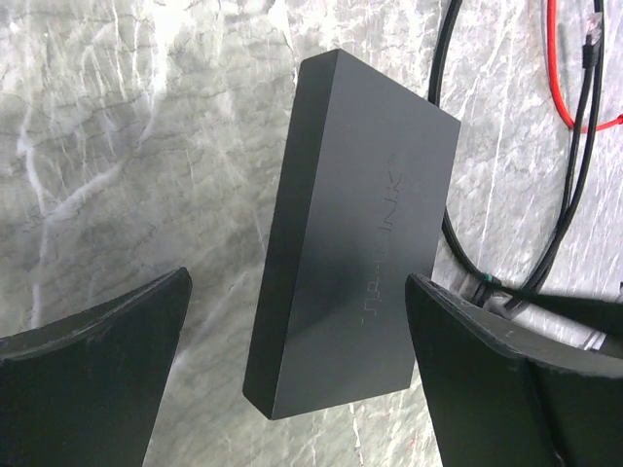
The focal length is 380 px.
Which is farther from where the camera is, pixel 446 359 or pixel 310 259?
pixel 310 259

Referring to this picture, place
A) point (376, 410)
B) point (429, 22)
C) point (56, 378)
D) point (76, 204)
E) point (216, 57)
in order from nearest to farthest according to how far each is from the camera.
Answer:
point (56, 378)
point (76, 204)
point (216, 57)
point (429, 22)
point (376, 410)

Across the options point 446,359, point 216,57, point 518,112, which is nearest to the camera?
point 446,359

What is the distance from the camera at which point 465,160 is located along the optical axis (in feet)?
0.893

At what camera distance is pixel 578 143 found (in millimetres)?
399

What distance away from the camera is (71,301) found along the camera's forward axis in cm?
13.0

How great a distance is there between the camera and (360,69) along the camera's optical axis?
0.544 feet

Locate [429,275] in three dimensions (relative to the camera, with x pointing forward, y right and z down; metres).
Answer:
(0.216, 0.068, 0.023)

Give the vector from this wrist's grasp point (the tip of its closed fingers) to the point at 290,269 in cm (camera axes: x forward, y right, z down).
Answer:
(1.3, -0.2, -0.4)

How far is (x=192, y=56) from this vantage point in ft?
0.471

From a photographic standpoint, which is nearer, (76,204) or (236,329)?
(76,204)

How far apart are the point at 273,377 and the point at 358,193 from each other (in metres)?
0.089

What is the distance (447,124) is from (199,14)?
135 mm

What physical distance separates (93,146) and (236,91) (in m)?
0.059

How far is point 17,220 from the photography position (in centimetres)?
11.8

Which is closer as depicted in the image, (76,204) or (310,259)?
(76,204)

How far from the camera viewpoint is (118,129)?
5.17 inches

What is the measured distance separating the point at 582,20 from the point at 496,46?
0.567ft

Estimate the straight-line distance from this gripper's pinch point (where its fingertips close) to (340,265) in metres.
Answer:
0.030

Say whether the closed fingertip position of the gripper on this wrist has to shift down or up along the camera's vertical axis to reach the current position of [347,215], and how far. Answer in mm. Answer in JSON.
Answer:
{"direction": "up", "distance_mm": 27}

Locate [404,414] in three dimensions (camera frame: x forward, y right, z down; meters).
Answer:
(0.270, 0.067, 0.128)

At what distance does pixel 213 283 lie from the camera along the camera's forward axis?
0.163 meters

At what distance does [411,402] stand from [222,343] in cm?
16.9

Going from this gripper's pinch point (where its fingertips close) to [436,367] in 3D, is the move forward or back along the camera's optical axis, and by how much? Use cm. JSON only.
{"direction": "back", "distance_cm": 3.7}

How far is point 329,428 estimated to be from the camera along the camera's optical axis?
222 mm

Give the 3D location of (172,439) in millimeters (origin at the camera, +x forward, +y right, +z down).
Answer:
(161, -59, 87)

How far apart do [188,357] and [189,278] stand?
3.5cm
